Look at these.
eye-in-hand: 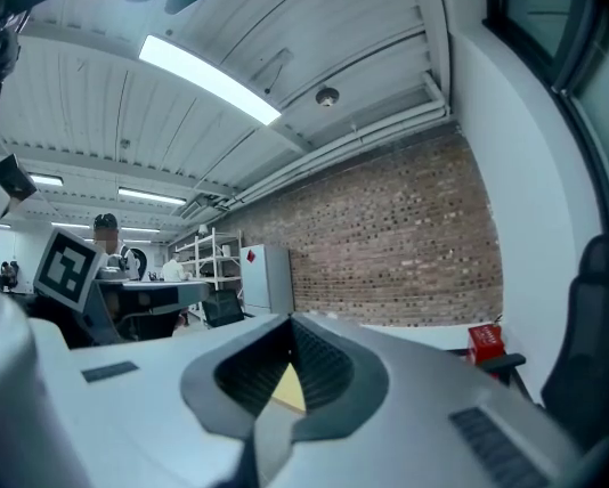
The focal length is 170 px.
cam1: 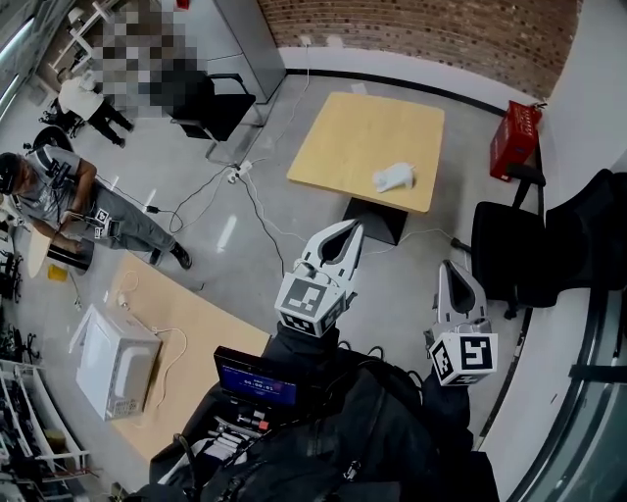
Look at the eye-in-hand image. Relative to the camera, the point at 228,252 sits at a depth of 3.06 m.
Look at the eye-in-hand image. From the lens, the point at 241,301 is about 3.26 m away.
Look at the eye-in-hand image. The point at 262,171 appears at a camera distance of 2.73 m.
